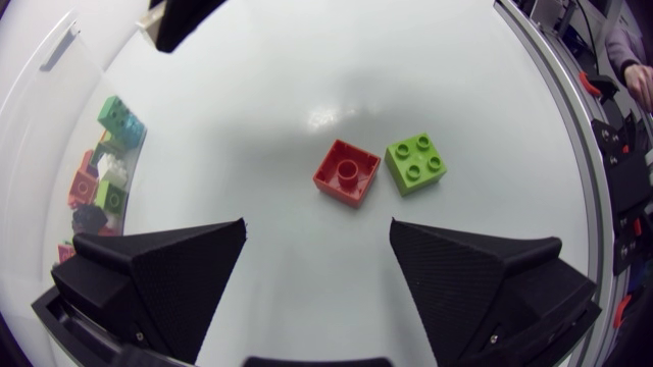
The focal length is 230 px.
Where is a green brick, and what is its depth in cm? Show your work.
Location: (415, 163)
Edges: (403, 139), (425, 186)
Span in pixels = sqrt((425 - 403)^2 + (186 - 139)^2) = 52 px
Actual span: about 3.3 cm
Depth = focal length * actual span / span in pixels = 230 * 3.3 / 52 = 14.6 cm
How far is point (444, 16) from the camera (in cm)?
23.2
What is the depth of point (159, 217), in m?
0.173
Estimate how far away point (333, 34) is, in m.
0.235
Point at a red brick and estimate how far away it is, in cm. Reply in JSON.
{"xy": [347, 171], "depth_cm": 14.9}
